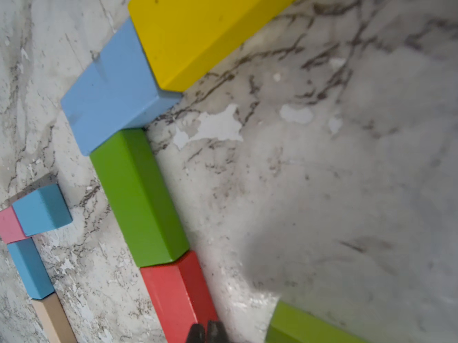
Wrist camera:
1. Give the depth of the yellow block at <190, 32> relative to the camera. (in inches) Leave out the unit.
2.8
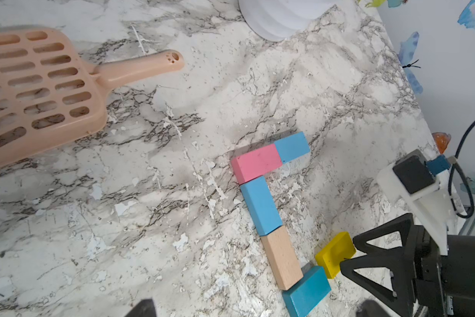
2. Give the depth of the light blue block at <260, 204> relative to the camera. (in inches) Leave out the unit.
11.4
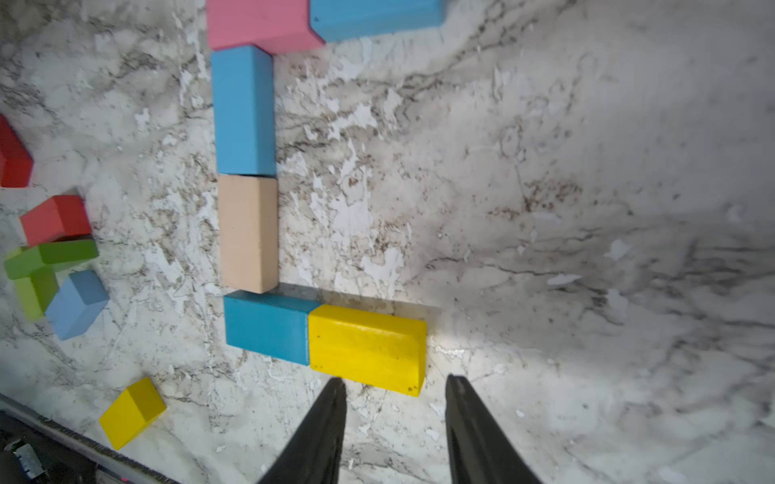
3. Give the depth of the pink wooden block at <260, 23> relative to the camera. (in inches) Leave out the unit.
5.0
